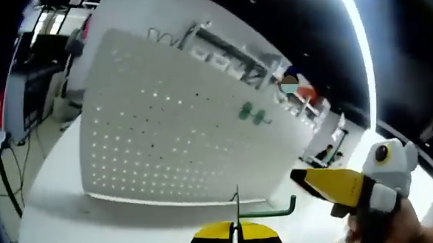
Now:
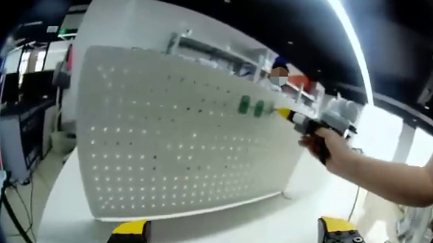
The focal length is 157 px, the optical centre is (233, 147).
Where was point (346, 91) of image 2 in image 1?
[350, 113]
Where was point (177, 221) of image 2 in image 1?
[162, 208]
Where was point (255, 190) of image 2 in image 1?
[241, 192]
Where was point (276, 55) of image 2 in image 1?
[289, 64]
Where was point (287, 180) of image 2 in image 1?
[273, 189]
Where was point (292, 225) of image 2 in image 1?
hidden
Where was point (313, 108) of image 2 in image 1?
[315, 122]
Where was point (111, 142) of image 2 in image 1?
[113, 124]
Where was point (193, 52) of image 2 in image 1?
[208, 45]
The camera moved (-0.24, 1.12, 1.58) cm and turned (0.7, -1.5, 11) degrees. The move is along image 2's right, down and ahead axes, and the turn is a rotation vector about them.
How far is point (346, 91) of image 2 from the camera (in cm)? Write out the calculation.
Match in image 1: (350, 113)
Lens distortion: too large to triangulate
Depth by eye ≈ 398.8 cm
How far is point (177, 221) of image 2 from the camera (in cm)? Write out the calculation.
Match in image 1: (162, 208)
Lens distortion: too large to triangulate
Depth by eye ≈ 36.0 cm
